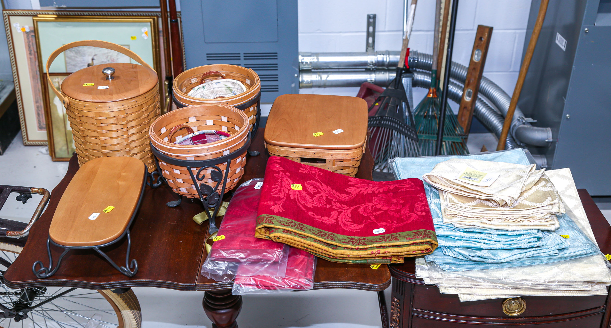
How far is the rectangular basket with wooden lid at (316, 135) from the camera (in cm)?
140.2
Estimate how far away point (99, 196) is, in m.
1.25
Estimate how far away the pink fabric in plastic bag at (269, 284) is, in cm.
112.5
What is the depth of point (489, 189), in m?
1.30
